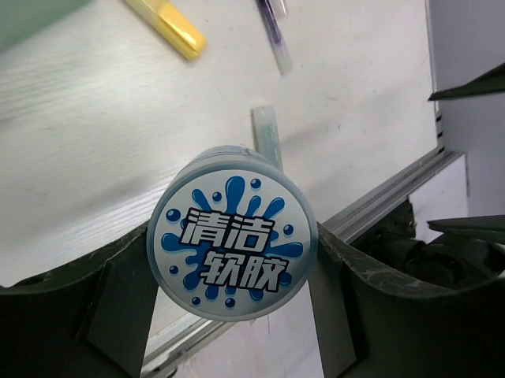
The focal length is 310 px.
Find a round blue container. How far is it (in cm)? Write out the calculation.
Location: (232, 230)
Edges: (179, 304), (284, 176)
Span in pixels = √((284 − 179)² + (304 − 176)²) = 166 px
Real span ≈ 6.3 cm
Depth = focal length × real span / span in pixels = 310 × 6.3 / 166 = 11.8 cm
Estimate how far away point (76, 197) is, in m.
0.24
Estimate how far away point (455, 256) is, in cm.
33.2
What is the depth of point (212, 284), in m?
0.12
